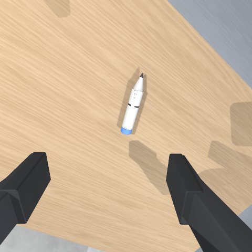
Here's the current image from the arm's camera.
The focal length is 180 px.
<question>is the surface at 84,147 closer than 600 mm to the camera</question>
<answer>Yes.</answer>
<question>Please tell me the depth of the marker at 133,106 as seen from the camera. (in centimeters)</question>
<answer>23.1 cm.</answer>
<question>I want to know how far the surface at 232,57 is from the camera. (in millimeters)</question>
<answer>238 mm.</answer>
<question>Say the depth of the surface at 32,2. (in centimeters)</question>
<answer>18.5 cm.</answer>
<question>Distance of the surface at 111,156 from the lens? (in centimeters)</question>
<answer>27.7 cm.</answer>
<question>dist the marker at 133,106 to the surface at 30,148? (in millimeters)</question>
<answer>157 mm.</answer>
